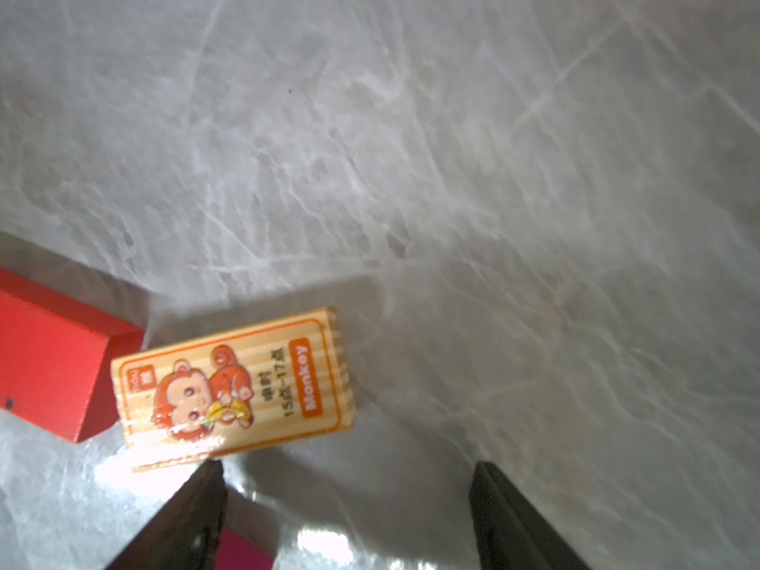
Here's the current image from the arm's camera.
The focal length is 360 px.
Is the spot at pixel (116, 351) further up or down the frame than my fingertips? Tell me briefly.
In the frame, the spot at pixel (116, 351) appears further up.
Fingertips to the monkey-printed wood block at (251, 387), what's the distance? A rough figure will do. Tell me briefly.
Measured at the fingertips, my distance to the monkey-printed wood block at (251, 387) is 4 cm.
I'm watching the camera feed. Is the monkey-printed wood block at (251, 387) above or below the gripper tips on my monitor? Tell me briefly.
The monkey-printed wood block at (251, 387) appears above the gripper tips in the picture.
